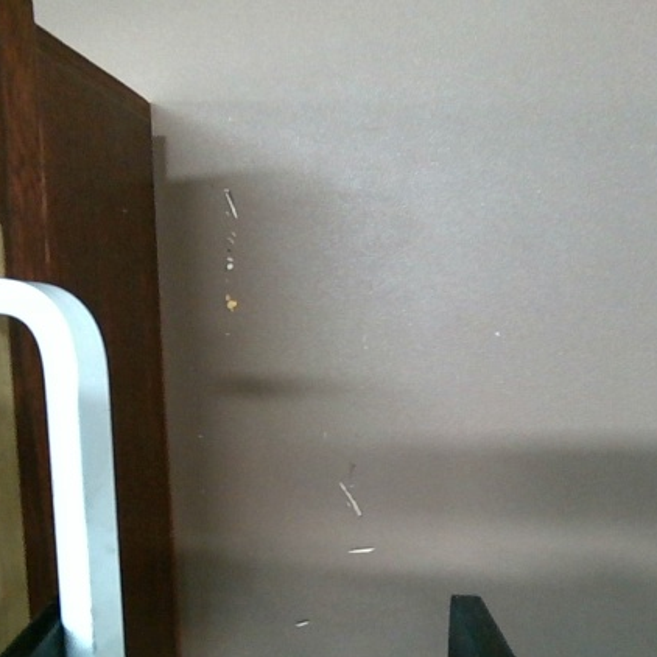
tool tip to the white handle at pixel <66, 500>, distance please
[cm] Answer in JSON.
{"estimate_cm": 6.8}

